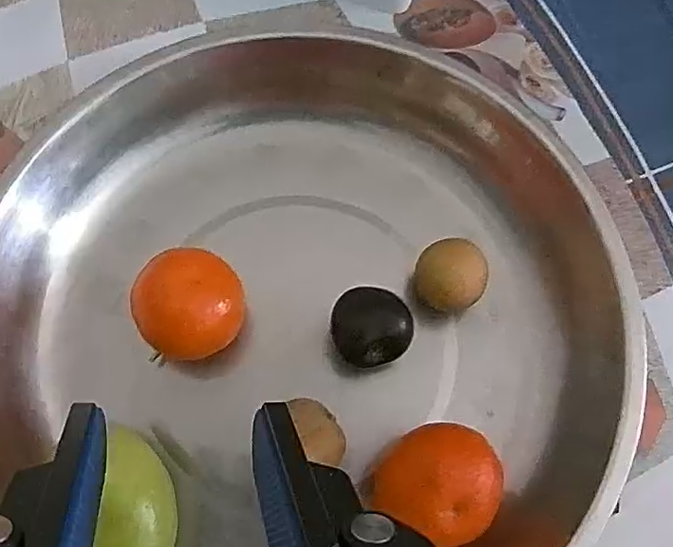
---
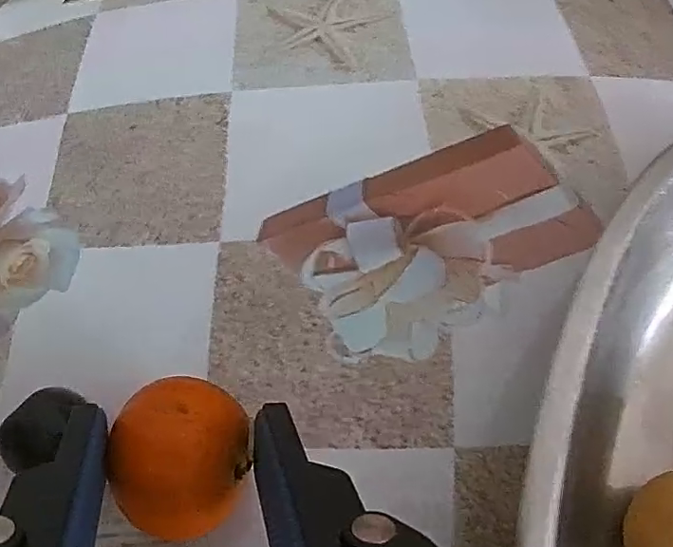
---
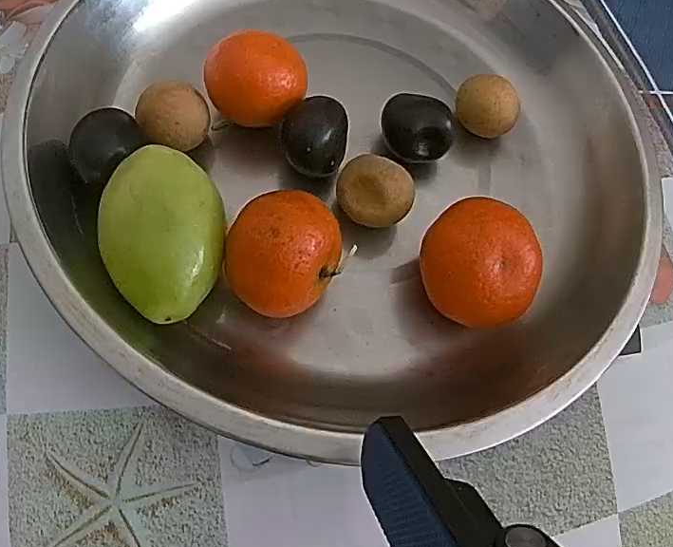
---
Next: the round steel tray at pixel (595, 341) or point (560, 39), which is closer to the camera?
The round steel tray at pixel (595, 341).
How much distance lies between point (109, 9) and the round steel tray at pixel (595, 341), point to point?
Roughly 20.8 cm.
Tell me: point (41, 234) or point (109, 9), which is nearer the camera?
Point (41, 234).
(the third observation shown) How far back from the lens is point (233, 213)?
Roughly 19.5 cm.
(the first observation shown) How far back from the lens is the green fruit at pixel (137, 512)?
Roughly 14.7 cm.
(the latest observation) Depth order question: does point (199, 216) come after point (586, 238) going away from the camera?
No.
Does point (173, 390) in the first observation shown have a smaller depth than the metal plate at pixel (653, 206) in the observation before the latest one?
No.
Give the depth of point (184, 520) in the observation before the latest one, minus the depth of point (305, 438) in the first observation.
-5.0 cm.
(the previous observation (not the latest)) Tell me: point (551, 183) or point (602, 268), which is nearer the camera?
Point (602, 268).
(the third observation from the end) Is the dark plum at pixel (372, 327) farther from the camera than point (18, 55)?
No.
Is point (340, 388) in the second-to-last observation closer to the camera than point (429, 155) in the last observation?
Yes.
